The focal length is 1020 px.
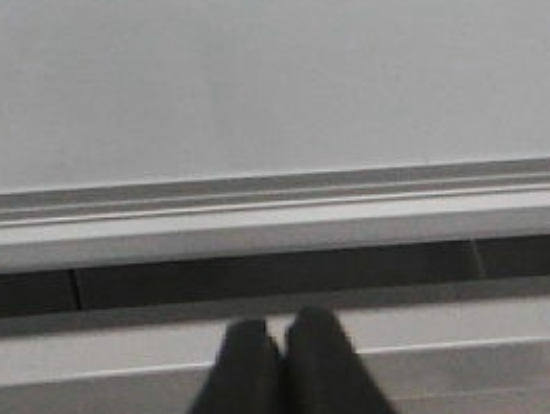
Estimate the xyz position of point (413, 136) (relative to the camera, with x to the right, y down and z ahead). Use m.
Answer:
(0.031, -0.016, 0.232)

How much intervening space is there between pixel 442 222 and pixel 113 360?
9.5 centimetres

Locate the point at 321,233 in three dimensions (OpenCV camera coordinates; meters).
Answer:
(0.010, 0.006, 0.231)

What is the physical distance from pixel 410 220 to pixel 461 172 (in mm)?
19

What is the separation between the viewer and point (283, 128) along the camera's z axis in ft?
0.751

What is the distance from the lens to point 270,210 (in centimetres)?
23.4

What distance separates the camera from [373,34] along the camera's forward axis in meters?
0.211

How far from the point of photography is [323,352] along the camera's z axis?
4.04 inches

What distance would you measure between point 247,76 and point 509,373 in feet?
0.362

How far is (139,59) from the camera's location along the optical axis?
212 mm

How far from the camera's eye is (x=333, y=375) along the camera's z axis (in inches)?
3.86

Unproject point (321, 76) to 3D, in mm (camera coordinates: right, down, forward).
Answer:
(10, -28, 219)

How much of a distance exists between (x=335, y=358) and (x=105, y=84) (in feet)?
0.422

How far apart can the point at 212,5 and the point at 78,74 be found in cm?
3.3

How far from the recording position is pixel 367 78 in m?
0.220

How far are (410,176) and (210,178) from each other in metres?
0.046

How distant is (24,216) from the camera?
243 millimetres

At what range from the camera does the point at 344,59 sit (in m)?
0.216
